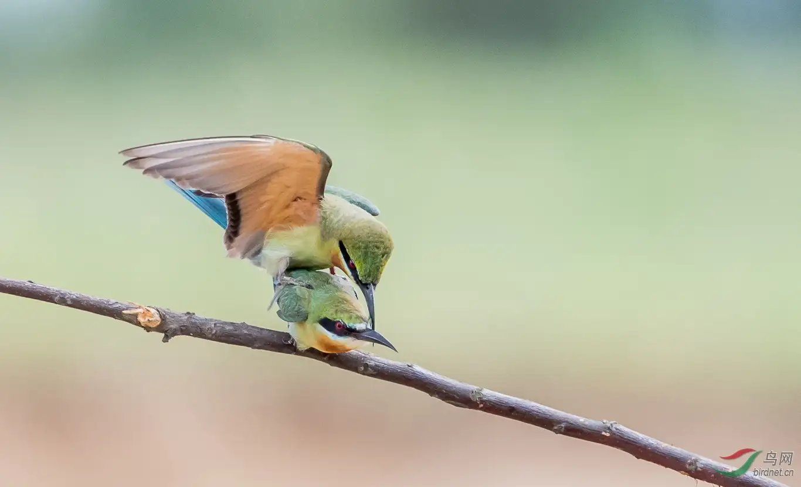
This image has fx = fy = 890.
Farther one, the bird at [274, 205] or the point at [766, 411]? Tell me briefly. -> the point at [766, 411]
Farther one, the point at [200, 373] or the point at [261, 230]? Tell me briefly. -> the point at [200, 373]
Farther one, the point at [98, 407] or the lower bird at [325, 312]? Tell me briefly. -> the point at [98, 407]
